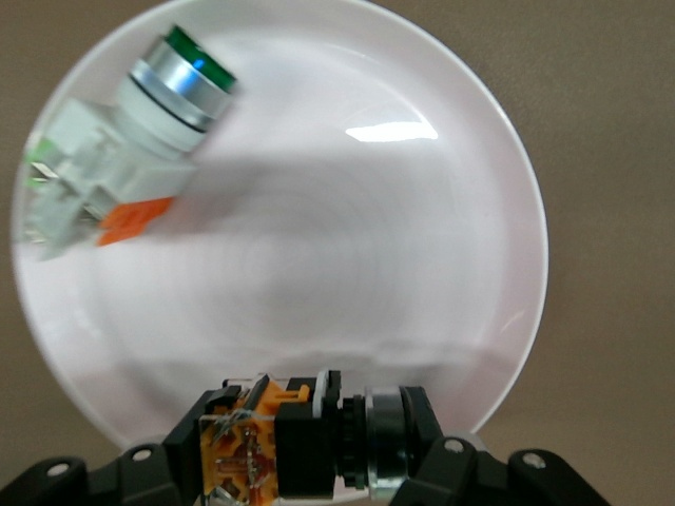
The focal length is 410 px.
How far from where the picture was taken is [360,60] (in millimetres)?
131

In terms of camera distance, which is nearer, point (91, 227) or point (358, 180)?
point (91, 227)

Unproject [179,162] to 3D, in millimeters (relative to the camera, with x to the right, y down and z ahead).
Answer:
(-53, -30, 135)

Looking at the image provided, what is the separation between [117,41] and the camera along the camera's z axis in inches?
4.86

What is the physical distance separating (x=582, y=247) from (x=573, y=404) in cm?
6.6

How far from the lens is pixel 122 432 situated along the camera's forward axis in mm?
162

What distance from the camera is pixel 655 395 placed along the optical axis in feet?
0.535

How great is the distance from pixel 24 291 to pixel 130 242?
39 millimetres

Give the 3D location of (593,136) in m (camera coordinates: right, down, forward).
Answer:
(0.089, -0.041, 0.141)

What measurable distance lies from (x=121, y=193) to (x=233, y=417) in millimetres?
75

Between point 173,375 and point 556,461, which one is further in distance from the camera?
point 173,375

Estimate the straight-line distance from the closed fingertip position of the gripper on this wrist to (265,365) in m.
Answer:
0.024

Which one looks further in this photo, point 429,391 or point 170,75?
point 429,391

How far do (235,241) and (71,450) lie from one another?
0.423 ft

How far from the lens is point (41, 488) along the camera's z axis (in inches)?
3.77

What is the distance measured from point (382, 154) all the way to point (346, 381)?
0.090 m

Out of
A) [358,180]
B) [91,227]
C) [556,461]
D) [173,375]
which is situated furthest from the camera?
[173,375]

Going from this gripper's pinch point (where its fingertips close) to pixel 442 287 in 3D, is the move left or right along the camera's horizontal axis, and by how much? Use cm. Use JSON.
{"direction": "right", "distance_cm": 4.9}

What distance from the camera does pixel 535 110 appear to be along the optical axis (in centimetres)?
14.1

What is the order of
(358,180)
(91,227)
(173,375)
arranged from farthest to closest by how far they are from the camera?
1. (173,375)
2. (358,180)
3. (91,227)

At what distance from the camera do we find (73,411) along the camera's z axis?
0.588 ft

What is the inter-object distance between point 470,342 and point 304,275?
0.068 metres

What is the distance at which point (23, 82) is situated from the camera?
0.147 m

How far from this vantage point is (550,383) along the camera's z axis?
0.164 metres

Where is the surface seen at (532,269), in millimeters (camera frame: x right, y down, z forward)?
(66, 5, 139)

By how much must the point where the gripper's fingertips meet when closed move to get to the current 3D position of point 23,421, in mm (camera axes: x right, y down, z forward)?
(-131, 15, 18)
